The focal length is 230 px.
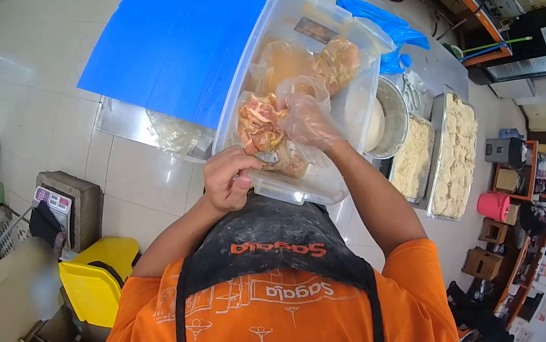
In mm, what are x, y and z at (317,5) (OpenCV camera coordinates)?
(99, -352, 398)

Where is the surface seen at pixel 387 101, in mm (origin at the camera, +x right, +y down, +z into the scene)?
(361, -213, 640)

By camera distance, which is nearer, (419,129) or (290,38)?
(290,38)

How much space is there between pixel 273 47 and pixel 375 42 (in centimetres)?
26.6

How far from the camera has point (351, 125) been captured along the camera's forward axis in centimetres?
48.8

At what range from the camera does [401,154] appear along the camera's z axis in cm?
69.9

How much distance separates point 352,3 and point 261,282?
2.733ft

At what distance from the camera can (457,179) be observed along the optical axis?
0.71 meters

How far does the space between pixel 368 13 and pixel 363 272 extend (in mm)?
775

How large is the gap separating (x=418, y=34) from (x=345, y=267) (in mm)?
746

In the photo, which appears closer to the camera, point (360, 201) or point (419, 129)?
point (360, 201)

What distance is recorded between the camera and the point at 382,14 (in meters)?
0.60

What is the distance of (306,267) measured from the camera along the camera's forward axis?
8.92 inches

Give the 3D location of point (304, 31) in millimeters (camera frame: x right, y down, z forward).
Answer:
(83, -348, 504)

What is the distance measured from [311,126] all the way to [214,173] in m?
0.18

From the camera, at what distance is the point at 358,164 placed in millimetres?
365

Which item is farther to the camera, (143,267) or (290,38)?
(290,38)

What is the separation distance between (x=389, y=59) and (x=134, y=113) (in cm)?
83.4

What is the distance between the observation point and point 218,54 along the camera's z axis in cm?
49.5

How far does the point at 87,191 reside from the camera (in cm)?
102.9

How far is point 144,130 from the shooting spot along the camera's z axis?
539 millimetres

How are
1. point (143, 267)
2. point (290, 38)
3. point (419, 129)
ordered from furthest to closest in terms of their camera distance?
point (419, 129), point (290, 38), point (143, 267)

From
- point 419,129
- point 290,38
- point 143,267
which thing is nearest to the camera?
point 143,267
